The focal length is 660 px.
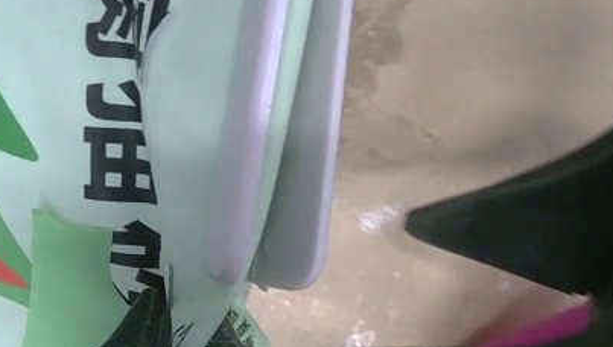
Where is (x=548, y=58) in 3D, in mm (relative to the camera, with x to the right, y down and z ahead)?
(117, -56, 341)

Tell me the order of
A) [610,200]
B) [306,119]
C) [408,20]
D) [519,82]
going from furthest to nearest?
1. [519,82]
2. [408,20]
3. [610,200]
4. [306,119]

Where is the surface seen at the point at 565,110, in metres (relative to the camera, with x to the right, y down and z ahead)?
(0.129, -0.032, 0.351)

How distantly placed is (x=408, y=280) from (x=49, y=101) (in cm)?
25.9

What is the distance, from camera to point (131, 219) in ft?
0.402

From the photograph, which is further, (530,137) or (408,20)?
(530,137)

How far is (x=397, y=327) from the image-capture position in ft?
1.159

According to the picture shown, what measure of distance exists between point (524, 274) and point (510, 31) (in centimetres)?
11.9

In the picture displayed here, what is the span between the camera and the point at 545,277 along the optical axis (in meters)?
0.286

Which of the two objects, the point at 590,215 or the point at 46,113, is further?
the point at 590,215

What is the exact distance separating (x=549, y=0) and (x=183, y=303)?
276 mm

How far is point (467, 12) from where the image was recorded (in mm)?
322

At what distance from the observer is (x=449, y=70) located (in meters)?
0.326

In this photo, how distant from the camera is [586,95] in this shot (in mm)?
353

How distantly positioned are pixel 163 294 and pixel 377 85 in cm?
20.5

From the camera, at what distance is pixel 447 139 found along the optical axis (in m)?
0.335

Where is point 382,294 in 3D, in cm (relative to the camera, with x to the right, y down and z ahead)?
(3.8, 6.3, 34.6)

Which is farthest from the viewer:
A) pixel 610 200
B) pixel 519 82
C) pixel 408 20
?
pixel 519 82

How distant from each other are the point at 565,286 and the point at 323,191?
0.212 m

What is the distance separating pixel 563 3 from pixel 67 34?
0.922ft

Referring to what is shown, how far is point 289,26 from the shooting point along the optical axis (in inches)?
3.69

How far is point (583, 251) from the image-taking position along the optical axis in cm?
27.2
